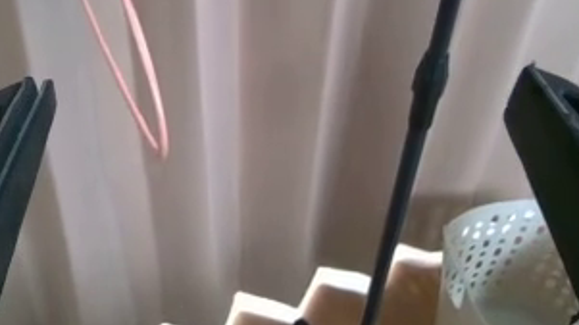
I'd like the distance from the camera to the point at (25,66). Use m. 0.659 meters
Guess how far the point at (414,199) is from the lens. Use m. 1.394 meters
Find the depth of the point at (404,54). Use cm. 105.8 centimeters
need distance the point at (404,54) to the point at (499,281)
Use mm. 599 millimeters
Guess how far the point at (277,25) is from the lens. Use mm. 902 millimeters
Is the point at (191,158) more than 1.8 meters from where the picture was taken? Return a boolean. False
